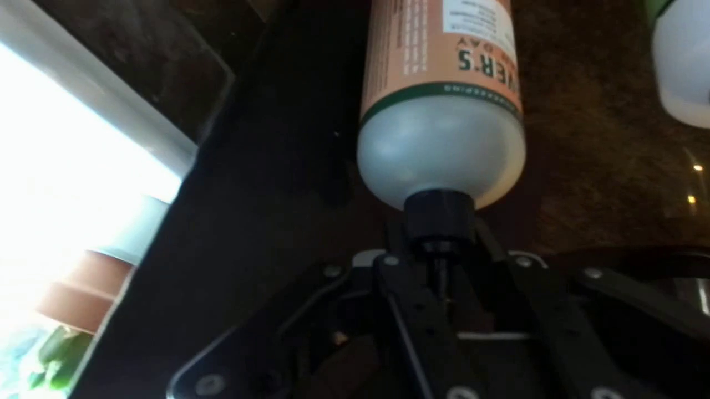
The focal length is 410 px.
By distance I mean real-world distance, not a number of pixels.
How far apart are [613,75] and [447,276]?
349mm

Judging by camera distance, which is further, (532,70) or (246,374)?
(532,70)

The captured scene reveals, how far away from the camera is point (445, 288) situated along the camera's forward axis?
0.450 feet

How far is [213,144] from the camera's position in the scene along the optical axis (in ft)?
0.528

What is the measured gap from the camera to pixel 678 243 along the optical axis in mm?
571

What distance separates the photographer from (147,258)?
140 millimetres

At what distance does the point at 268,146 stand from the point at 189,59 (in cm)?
7.3

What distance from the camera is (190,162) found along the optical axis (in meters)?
0.177

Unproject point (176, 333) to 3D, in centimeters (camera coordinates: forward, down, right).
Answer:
(14.2, 4.6, -6.3)

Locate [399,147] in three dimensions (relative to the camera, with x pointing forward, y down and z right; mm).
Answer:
(145, -19, 15)

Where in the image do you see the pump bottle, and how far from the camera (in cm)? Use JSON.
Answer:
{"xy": [440, 138], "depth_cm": 14.0}

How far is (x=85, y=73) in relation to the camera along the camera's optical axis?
0.144 meters

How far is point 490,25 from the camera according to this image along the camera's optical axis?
0.508 ft

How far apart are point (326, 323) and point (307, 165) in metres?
0.090

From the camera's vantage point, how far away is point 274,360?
0.287 ft

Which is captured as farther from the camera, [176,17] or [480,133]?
[176,17]

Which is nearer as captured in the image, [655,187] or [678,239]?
[655,187]

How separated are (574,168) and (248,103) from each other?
17.77 inches
